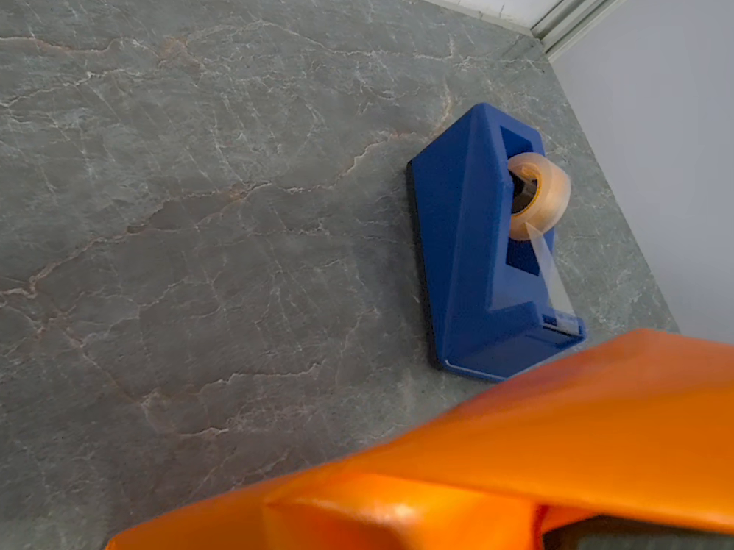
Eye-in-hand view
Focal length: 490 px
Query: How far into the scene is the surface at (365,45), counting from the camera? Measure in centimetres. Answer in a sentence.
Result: I'd say 42.6 centimetres.
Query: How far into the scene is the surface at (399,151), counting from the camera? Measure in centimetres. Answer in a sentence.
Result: I'd say 39.6 centimetres.
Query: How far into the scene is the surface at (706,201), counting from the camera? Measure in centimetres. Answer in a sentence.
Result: I'd say 62.0 centimetres.
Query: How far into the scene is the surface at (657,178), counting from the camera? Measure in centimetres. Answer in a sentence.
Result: I'd say 64.3 centimetres.
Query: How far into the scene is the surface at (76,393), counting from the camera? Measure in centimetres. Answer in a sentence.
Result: I'd say 18.1 centimetres.
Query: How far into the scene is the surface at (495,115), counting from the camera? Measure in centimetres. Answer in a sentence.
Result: I'd say 35.0 centimetres.
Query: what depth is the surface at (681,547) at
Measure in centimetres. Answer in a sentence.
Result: It's about 10.7 centimetres away.
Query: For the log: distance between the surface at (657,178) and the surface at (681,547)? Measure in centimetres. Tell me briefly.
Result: Straight line: 60.4 centimetres.
